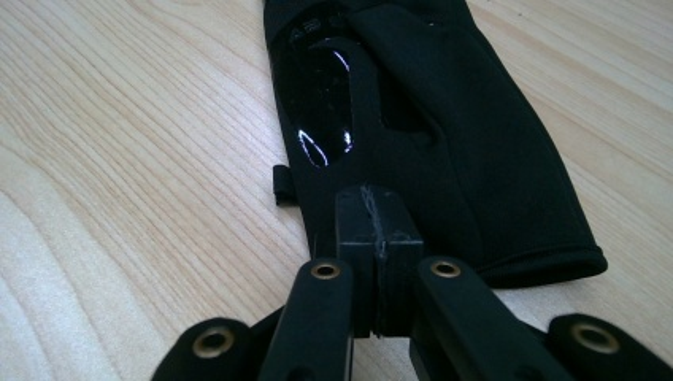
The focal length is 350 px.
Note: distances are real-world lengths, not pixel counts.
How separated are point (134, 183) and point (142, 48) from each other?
0.234 ft

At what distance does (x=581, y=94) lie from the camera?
6.91 inches

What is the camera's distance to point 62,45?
0.153 meters

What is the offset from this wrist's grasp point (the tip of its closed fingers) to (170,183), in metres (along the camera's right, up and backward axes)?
(-0.069, 0.009, -0.012)

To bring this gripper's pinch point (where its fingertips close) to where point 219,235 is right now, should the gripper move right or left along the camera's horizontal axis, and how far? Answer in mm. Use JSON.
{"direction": "left", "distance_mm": 48}

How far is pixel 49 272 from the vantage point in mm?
107

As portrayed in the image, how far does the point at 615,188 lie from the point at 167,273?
0.597 ft

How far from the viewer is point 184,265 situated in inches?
4.37

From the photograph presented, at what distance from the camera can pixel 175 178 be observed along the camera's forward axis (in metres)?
0.126

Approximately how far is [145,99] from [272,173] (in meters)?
0.069

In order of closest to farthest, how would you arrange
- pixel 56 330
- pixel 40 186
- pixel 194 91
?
1. pixel 56 330
2. pixel 40 186
3. pixel 194 91

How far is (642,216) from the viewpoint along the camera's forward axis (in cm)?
14.3

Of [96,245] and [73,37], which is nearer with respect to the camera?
[96,245]

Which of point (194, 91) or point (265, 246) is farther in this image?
point (194, 91)

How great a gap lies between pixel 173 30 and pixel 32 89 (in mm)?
62

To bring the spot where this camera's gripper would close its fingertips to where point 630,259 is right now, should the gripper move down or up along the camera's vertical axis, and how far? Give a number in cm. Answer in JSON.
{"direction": "down", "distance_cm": 2.1}

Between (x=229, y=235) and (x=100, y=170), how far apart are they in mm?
55

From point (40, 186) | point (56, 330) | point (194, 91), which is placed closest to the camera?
point (56, 330)

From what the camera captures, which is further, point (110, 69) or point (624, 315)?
point (110, 69)

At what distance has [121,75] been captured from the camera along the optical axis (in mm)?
147

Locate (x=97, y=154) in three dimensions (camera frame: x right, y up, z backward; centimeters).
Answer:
(-8.9, 1.3, -12.8)

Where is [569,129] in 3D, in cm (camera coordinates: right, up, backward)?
(11.1, 2.9, -16.4)

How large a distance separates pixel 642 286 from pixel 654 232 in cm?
2.7

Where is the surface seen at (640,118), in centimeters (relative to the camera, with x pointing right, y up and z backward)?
(15.1, 3.6, -17.0)

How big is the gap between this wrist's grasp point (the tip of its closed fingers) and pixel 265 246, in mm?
35

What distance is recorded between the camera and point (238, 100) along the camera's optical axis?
147mm

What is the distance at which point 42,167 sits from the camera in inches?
4.88
